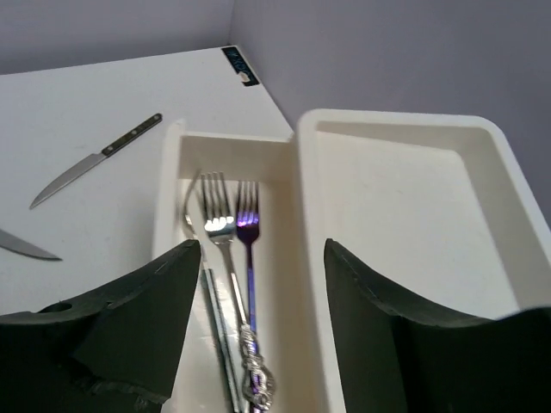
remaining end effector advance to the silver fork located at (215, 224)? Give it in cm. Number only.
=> 10.7
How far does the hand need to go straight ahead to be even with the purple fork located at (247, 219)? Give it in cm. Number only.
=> 11.4
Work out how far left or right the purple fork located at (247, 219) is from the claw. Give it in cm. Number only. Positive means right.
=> -2.1
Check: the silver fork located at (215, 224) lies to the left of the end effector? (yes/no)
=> Yes
